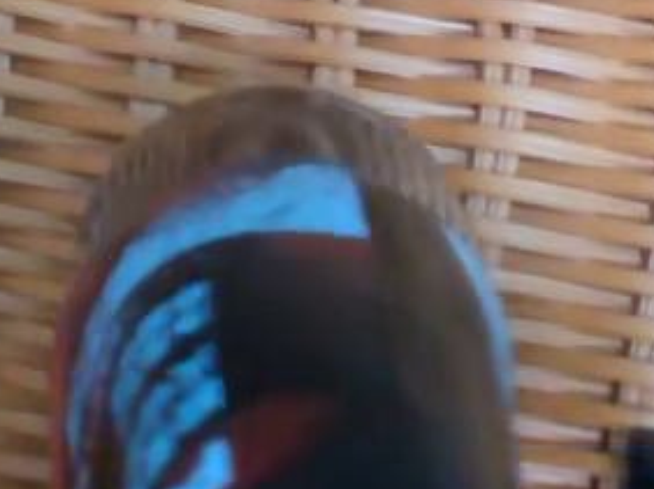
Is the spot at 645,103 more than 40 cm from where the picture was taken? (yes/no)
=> no
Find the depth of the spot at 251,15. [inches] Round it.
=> The camera is 7 in from the spot at 251,15.
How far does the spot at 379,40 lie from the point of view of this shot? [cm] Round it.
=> The camera is 18 cm from the spot at 379,40.
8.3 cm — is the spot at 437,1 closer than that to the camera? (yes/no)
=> no
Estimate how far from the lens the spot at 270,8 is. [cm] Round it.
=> I'd say 18 cm.
